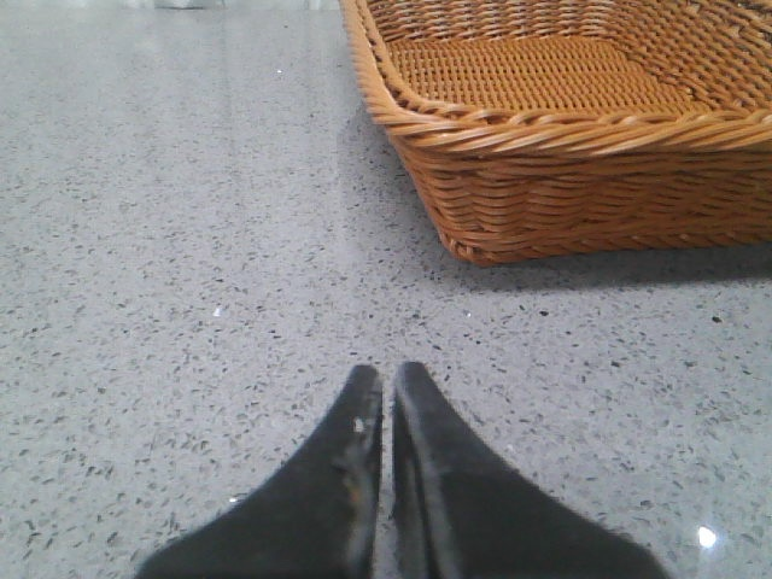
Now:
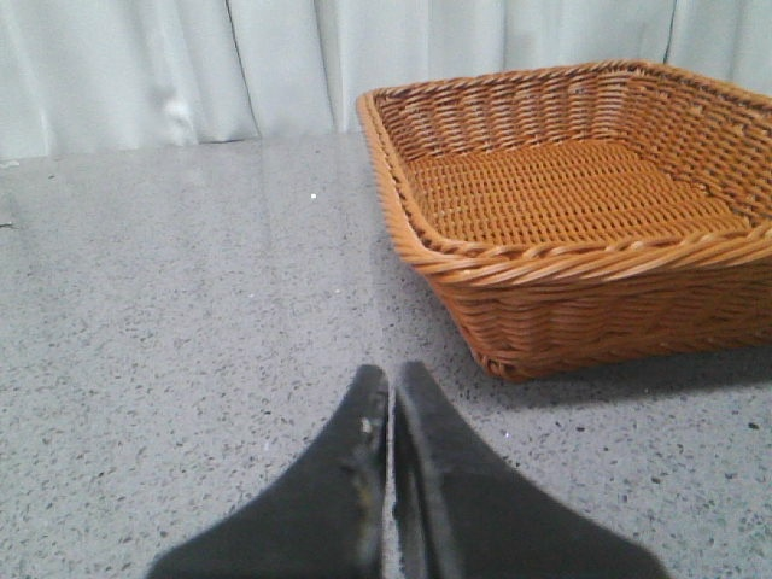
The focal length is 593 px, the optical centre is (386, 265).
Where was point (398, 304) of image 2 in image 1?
[365, 185]
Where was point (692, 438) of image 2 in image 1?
[655, 327]
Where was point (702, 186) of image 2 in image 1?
[688, 90]
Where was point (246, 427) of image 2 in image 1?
[196, 293]
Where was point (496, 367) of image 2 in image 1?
[464, 250]
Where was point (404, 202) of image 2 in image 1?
[380, 63]
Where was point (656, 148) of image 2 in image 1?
[645, 49]
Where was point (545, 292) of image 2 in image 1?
[527, 165]
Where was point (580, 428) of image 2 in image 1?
[544, 313]
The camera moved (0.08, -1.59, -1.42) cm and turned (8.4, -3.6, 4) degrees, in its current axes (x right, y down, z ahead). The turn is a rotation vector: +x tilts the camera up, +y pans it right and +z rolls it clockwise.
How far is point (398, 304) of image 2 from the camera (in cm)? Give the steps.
Same point in image 1: (365, 185)
Lens distortion: small
With the camera's turn undone = (365, 185) rotated by (-8.4, 3.6, -4) degrees = (400, 273)
Shift in y = 273 - 304 = -31 px
Pixels from centre = 273 - 265 = 8 px
Depth = (focal length * move down - pixels from centre * move ahead) / shift = (593 * (-1.59) - 8 * (-1.42)) / (-31) = (-942.87 - (-11.36)) / (-31) = -931.51 / (-31) = 30.0 cm
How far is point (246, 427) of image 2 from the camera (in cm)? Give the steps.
Same point in image 1: (196, 293)
Lens distortion: small
With the camera's turn undone = (196, 293) rotated by (-8.4, 3.6, -4) degrees = (239, 392)
Shift in y = 392 - 427 = -35 px
Pixels from centre = 392 - 265 = 127 px
Depth = (focal length * move down - pixels from centre * move ahead) / shift = (593 * (-1.59) - 127 * (-1.42)) / (-35) = (-942.87 - (-180.34)) / (-35) = -762.53 / (-35) = 21.8 cm
